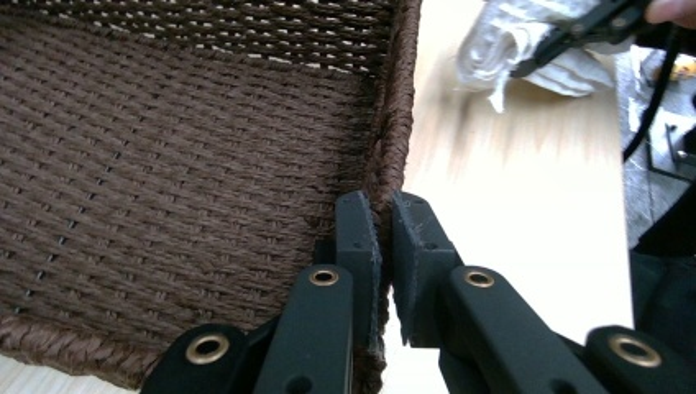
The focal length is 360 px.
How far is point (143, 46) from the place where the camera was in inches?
11.08

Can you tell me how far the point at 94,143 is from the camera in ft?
0.777

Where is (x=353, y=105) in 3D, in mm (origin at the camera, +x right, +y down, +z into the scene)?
(4, -68, 263)

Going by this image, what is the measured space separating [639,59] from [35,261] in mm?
2017

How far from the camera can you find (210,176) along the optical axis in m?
0.229

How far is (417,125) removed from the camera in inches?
11.48

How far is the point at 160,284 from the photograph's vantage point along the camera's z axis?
192 mm

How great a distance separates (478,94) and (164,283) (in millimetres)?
283

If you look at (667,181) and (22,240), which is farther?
(667,181)

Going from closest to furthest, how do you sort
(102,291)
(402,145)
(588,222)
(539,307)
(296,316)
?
1. (296,316)
2. (402,145)
3. (102,291)
4. (539,307)
5. (588,222)

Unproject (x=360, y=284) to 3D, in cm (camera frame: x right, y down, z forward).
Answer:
(0.3, 2.0, 8.2)

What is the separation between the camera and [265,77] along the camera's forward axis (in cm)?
27.2

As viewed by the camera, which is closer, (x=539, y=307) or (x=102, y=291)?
(x=102, y=291)

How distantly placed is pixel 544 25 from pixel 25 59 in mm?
387

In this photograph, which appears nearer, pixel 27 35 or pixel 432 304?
pixel 432 304

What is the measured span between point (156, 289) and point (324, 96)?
6.68 inches

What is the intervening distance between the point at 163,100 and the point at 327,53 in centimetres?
12.5

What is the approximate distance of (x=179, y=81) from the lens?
26.8 cm

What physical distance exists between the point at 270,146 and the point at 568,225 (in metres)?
0.216

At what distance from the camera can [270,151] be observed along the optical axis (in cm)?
24.2

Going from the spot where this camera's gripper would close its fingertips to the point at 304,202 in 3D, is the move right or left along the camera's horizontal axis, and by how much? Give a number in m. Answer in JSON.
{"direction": "left", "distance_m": 0.037}

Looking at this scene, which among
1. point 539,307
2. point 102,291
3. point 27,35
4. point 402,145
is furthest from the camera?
point 27,35

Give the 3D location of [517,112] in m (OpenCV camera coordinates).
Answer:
(0.147, -0.073, 0.307)

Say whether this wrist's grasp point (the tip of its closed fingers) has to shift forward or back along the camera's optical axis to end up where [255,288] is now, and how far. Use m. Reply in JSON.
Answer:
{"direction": "forward", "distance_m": 0.081}

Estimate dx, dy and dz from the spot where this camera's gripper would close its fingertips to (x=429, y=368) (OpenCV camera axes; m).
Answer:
(0.035, 0.088, 0.083)

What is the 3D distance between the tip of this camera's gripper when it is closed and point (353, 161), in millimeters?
130

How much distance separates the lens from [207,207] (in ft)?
0.714
